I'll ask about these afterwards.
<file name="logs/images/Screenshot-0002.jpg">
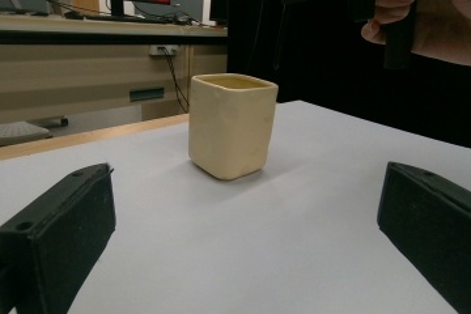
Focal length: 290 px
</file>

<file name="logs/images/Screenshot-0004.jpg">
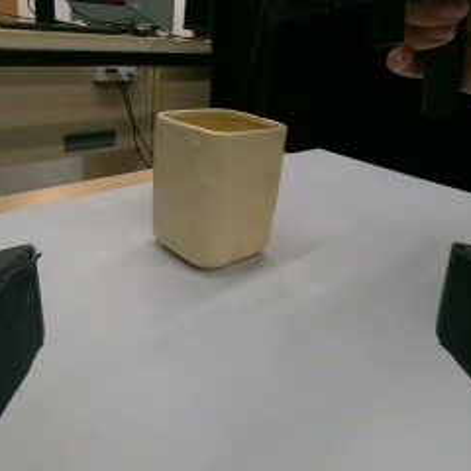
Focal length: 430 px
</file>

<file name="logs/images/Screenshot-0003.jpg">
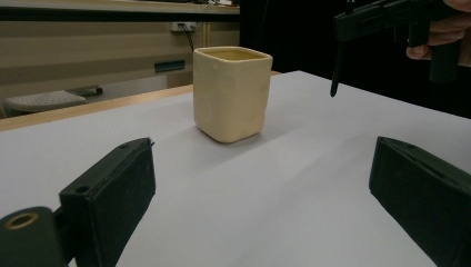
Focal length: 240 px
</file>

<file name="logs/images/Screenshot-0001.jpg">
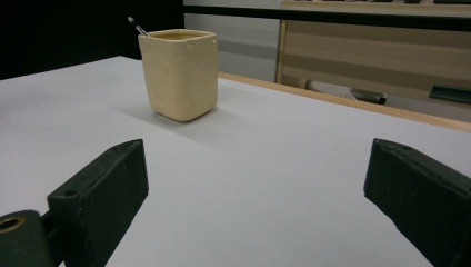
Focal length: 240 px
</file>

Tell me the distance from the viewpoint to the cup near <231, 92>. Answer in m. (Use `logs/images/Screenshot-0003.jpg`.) ~0.276 m
